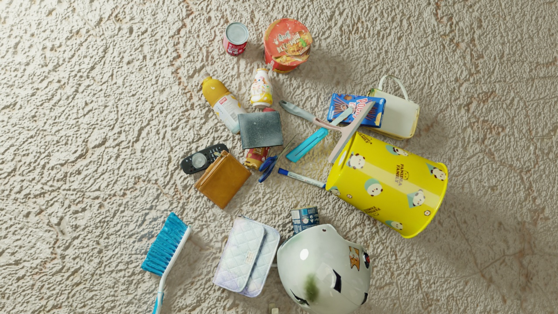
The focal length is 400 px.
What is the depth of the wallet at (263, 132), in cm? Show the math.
Opposite edges: (239, 132), (281, 128)
Actual size parallel to the image plane ≈ 11.3 cm
Apparent size = √((281 − 239)² + (132 − 128)²) = 42 px
Distance = focal length × actual size / apparent size = 400 × 11.3 / 42 = 107.6 cm
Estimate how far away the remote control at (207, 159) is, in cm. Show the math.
Opposite edges: (181, 169), (227, 148)
Actual size parallel to the image plane ≈ 13.9 cm
Apparent size = √((227 − 181)² + (169 − 148)²) = 51 px
Distance = focal length × actual size / apparent size = 400 × 13.9 / 51 = 109.0 cm
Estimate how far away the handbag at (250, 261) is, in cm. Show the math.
Opposite edges: (259, 222), (233, 292)
Actual size parallel to the image plane ≈ 19.8 cm
Apparent size = √((259 − 233)² + (292 − 222)²) = 75 px
Distance = focal length × actual size / apparent size = 400 × 19.8 / 75 = 105.6 cm
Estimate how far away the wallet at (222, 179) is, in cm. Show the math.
Opposite edges: (237, 160), (207, 198)
Actual size parallel to the image plane ≈ 13.1 cm
Apparent size = √((237 − 207)² + (198 − 160)²) = 48 px
Distance = focal length × actual size / apparent size = 400 × 13.1 / 48 = 109.2 cm
